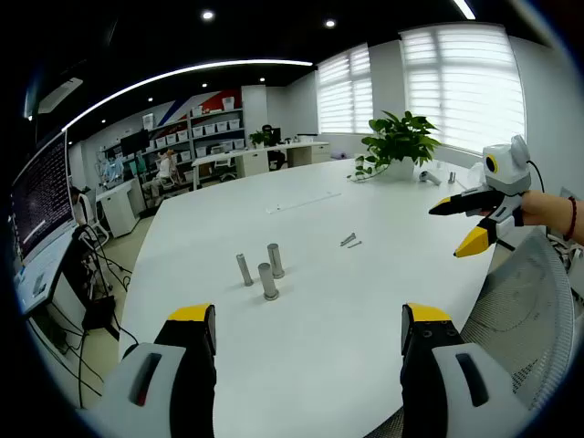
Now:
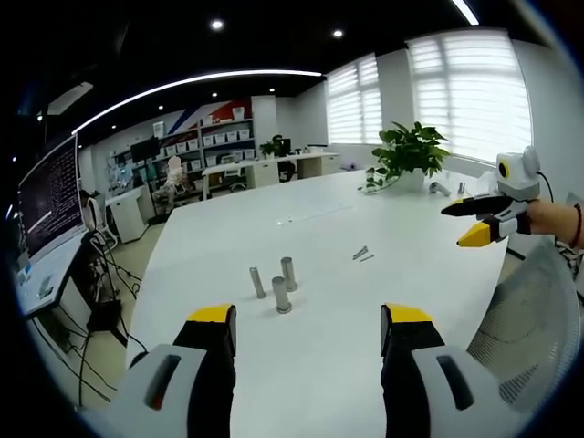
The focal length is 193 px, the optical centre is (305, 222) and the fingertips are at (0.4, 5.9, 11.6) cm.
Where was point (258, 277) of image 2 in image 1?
[245, 264]
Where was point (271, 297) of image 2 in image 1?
[258, 284]
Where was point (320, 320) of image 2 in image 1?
[307, 307]
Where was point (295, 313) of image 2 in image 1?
[282, 300]
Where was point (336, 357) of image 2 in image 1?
[324, 344]
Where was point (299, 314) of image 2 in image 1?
[287, 301]
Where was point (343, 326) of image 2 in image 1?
[331, 312]
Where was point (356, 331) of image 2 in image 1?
[344, 318]
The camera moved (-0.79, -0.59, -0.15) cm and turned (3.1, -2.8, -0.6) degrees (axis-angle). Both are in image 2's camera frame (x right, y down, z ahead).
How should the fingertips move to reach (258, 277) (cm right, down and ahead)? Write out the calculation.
In image 1: (245, 264)
Lens distortion: small
With the camera's turn undone = (245, 264) rotated by (-3.1, 2.8, 0.6) degrees = (254, 274)
Shift in x = 254 − 258 = -4 px, too small to triangulate
Depth by eye ≈ 31.6 cm
Right of the camera ≈ -7.9 cm
Down from the camera ≈ 9.4 cm
Offset = (right, down, depth) − fingertips = (-7.9, 9.4, 31.6) − (0.4, 5.9, 11.6) = (-8.3, 3.5, 20.0) cm
Would the fingertips close on that exact spot? no
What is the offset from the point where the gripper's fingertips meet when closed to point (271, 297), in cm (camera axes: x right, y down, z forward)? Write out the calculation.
In image 1: (258, 284)
Lens distortion: small
With the camera's turn undone = (258, 284) rotated by (-3.1, 2.8, 0.6) degrees = (266, 295)
Shift in x = 266 − 271 = -5 px, too small to triangulate
Depth by eye ≈ 32.9 cm
Right of the camera ≈ -6.1 cm
Down from the camera ≈ 13.5 cm
Offset = (right, down, depth) − fingertips = (-6.1, 13.5, 32.9) − (0.4, 5.9, 11.6) = (-6.5, 7.6, 21.3) cm
Would the fingertips close on that exact spot? no
